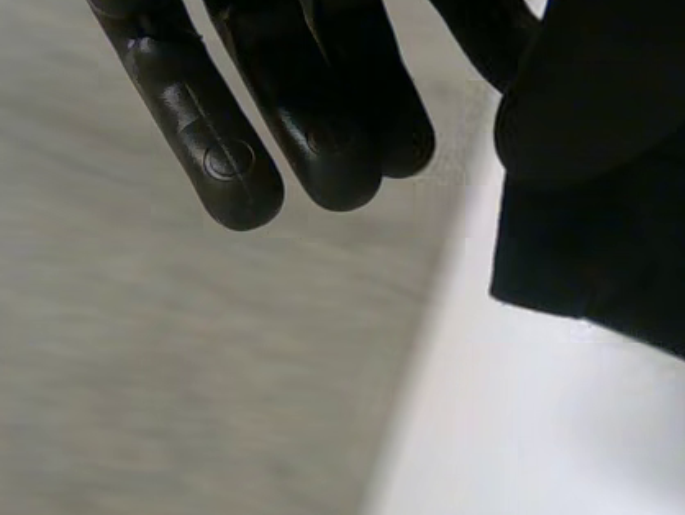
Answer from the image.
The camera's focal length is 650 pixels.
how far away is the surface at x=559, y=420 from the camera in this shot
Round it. It's 38 cm away.
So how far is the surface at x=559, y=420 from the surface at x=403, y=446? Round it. I get 25 cm.
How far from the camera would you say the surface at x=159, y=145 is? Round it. Roughly 62 cm.
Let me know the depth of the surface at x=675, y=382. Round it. About 30 cm.
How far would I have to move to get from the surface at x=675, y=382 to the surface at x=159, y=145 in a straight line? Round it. Around 49 cm, point to point.
